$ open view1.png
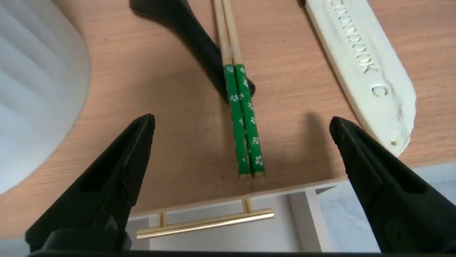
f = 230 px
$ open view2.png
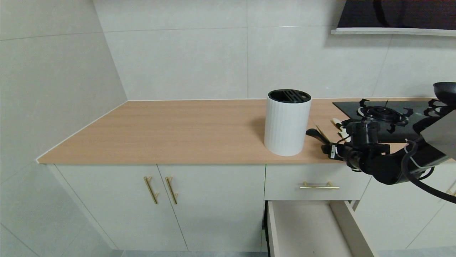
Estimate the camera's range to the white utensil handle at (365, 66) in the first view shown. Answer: approximately 15.5 cm
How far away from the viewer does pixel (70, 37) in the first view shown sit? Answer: approximately 16.3 cm
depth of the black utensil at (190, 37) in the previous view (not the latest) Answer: approximately 16.8 cm
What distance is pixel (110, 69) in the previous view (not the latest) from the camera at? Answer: approximately 18.0 cm
